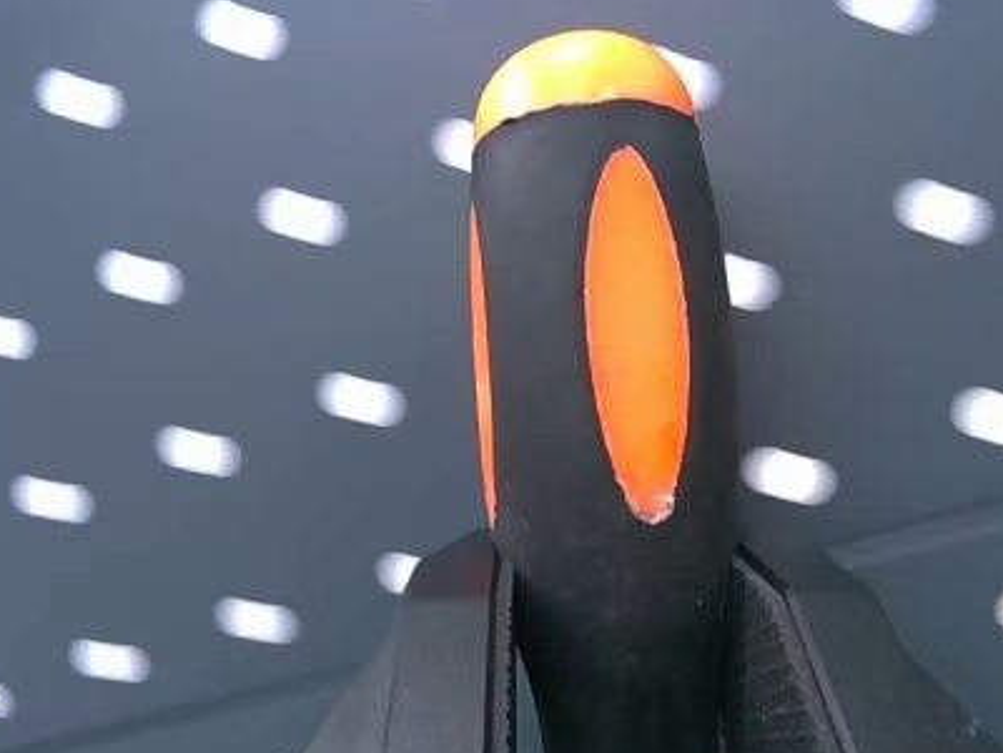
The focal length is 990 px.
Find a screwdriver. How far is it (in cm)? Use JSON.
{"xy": [600, 317], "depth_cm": 8.2}
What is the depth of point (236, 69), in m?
0.127
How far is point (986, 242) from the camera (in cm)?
12.1
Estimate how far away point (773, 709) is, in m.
0.075
